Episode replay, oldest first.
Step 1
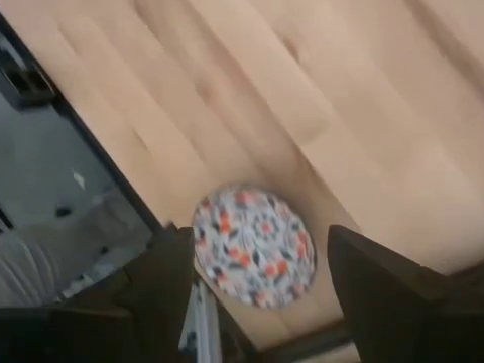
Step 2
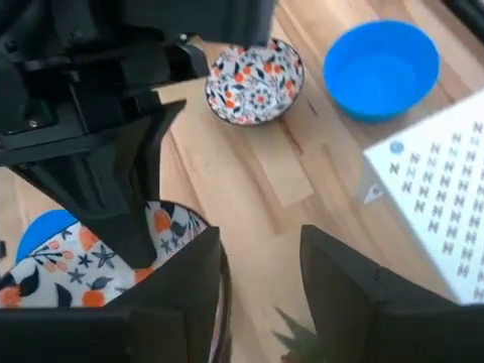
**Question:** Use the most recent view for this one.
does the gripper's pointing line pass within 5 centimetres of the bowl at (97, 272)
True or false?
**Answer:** false

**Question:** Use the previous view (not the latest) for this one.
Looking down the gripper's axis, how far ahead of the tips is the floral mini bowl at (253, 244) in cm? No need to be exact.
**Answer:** 20 centimetres

